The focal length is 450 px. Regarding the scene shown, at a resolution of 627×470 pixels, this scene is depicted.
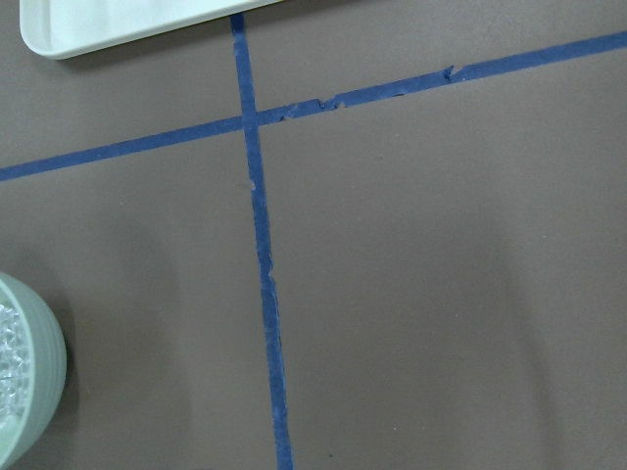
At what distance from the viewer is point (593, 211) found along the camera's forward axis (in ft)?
0.831

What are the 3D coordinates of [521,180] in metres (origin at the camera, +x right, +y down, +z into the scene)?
(0.120, -0.031, 0.263)

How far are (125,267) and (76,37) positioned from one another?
7.06 inches

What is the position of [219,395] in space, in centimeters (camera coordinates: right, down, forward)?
(-5.9, 10.1, 28.2)

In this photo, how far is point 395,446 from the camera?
10.16 inches

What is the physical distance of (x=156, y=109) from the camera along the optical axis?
319 millimetres

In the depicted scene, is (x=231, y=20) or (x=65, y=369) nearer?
(x=65, y=369)

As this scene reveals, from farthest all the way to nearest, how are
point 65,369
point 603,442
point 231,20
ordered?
point 231,20, point 65,369, point 603,442

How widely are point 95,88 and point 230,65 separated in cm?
10.5

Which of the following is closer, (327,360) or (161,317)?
(327,360)

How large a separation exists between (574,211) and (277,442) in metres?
0.218

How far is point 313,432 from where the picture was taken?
10.55 inches

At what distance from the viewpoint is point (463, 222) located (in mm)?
267

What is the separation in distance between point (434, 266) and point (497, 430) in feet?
0.313

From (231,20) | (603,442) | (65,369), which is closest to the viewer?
(603,442)

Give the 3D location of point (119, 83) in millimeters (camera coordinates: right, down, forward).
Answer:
(-142, -109, 328)

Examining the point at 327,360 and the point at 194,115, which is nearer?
the point at 327,360

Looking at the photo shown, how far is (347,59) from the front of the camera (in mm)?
294

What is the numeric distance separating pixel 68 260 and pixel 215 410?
0.485ft

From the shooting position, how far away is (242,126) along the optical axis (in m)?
0.303

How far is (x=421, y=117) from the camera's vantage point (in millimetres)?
279

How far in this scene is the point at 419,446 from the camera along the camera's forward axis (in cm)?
25.5

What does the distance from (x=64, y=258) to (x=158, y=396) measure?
118 millimetres
